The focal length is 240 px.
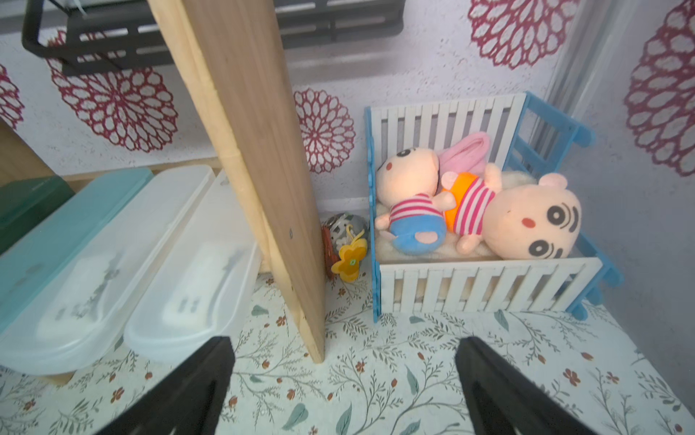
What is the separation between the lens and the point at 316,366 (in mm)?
341

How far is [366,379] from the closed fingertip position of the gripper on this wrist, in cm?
27.7

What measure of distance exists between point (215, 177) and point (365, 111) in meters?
0.294

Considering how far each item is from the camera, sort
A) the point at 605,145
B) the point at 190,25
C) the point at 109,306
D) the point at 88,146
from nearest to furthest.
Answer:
1. the point at 190,25
2. the point at 109,306
3. the point at 605,145
4. the point at 88,146

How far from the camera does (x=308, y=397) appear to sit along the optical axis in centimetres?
31.5

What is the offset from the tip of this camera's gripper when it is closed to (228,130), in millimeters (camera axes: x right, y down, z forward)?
(-65, -93, 40)

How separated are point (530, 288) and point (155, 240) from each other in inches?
17.34

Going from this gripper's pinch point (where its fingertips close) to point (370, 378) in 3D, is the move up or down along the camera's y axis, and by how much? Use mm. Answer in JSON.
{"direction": "down", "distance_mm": 154}

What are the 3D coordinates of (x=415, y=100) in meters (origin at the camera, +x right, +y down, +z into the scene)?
(0.136, -0.201, 0.464)

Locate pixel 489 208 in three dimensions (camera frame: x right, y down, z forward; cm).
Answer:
(20.6, -0.6, 34.4)

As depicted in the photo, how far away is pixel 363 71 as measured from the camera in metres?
0.436

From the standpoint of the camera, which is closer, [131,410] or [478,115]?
[131,410]

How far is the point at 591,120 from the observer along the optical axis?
400 millimetres

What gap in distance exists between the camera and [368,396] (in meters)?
0.309

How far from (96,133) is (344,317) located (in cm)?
61.2

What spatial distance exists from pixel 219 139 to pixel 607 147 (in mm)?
541

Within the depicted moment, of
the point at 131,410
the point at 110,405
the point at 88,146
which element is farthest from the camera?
the point at 88,146

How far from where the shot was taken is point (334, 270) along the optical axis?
0.422 meters

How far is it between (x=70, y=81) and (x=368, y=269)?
638mm

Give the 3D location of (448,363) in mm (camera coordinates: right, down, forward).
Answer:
(140, 189, 327)

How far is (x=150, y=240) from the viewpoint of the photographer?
21.4 cm

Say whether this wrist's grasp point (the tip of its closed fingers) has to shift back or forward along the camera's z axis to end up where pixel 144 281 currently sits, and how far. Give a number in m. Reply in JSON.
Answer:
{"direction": "forward", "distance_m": 0.092}

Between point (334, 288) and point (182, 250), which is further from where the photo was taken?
point (334, 288)

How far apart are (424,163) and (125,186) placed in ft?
1.309

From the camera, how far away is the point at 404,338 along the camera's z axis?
1.170 feet

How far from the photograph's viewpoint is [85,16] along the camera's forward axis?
354mm
